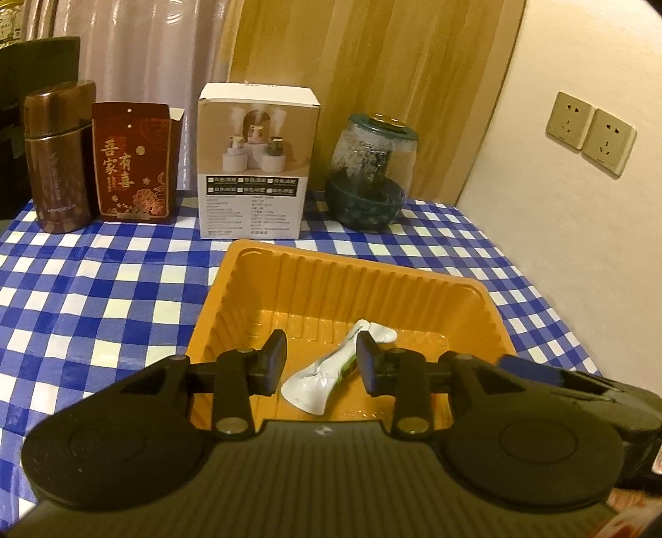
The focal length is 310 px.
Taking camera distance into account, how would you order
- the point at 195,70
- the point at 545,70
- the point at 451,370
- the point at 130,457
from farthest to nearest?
the point at 195,70 > the point at 545,70 > the point at 451,370 > the point at 130,457

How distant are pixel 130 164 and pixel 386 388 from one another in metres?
0.38

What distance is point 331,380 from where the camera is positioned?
0.23 m

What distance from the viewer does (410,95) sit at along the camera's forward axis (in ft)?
1.52

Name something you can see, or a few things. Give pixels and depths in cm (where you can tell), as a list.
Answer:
- green lid (363, 124): 38.7 cm
- brown canister (56, 157)
- red carton (133, 161): 31.6 cm
- orange plastic tray (331, 281): 29.9 cm
- white product box (257, 165): 33.8 cm

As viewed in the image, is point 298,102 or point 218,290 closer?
point 218,290

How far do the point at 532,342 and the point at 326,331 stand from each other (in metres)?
0.29

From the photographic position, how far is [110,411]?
0.05 metres

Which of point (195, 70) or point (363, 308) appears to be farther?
point (195, 70)

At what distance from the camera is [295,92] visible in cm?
33.5

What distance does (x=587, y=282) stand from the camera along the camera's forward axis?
0.36 meters

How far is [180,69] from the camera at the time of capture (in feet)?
3.16

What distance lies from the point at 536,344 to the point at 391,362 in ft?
1.23

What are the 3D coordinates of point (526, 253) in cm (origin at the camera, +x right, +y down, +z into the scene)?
(37.5, -1.5, 48.1)

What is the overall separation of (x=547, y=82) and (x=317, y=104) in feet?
1.48

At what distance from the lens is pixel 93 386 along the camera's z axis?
19.1cm

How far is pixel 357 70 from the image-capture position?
41.6 cm

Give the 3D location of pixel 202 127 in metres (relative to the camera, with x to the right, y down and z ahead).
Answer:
(-0.130, -0.145, 0.294)
